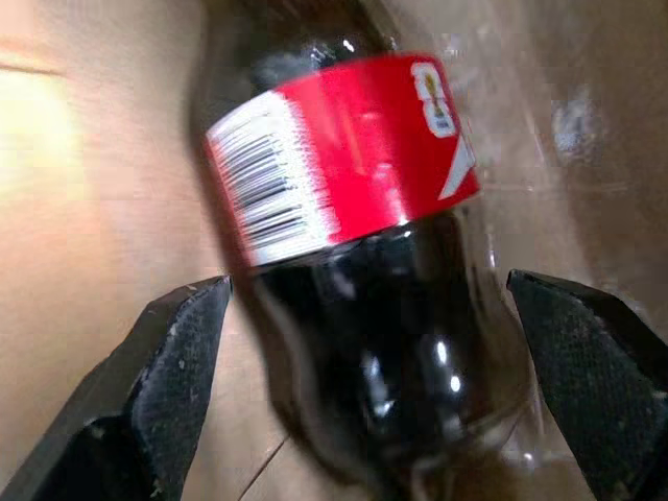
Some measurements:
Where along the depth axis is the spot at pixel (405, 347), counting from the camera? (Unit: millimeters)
Around 91 mm.
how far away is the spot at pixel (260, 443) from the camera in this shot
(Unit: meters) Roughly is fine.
It's 0.11 m away.
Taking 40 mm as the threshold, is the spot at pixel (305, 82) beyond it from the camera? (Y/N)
Y
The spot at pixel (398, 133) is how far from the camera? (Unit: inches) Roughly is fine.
That's 4 in.
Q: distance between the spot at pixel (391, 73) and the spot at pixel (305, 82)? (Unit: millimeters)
About 20 mm, straight-line.
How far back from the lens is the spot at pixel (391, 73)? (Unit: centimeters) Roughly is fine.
Its depth is about 9 cm.
